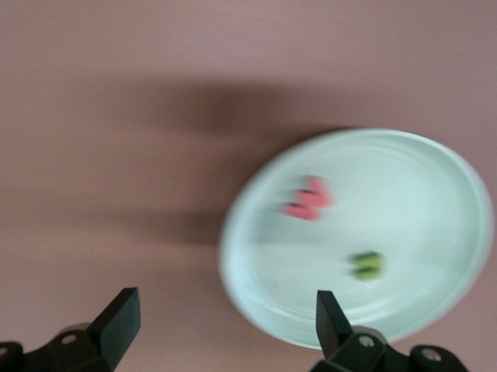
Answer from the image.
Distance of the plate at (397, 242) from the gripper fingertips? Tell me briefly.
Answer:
The plate at (397, 242) sits 15.8 cm from the gripper's fingertips.
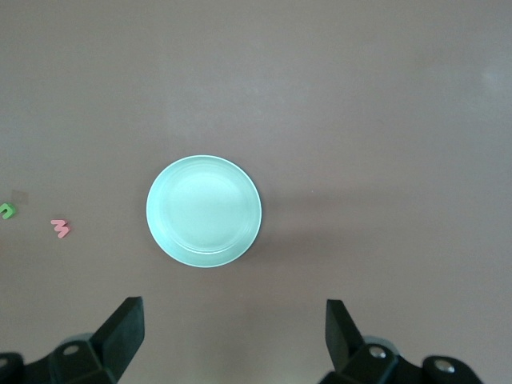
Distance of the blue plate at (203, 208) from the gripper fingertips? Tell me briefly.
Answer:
The blue plate at (203, 208) sits 40.1 cm from the gripper's fingertips.
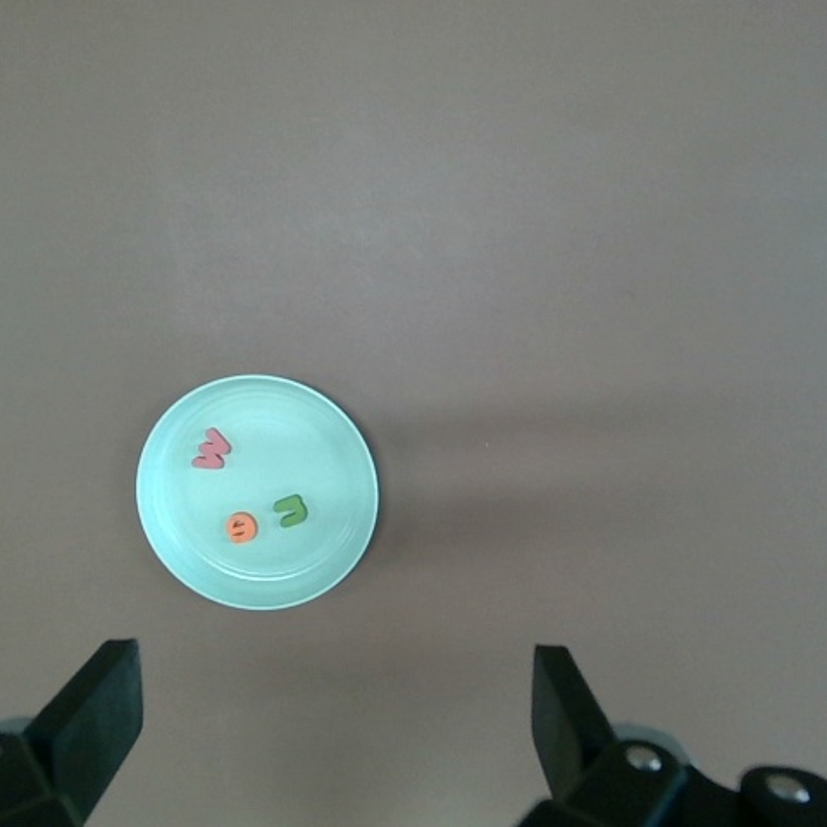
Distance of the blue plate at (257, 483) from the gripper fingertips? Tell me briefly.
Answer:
The blue plate at (257, 483) sits 41.3 cm from the gripper's fingertips.
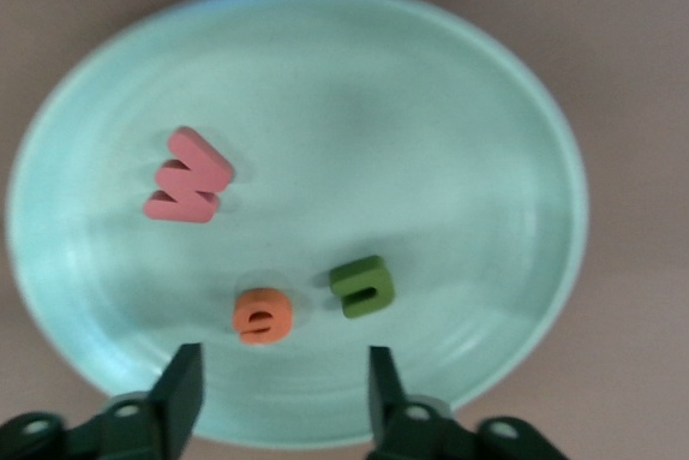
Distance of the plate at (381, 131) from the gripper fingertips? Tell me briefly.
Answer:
The plate at (381, 131) sits 9.0 cm from the gripper's fingertips.
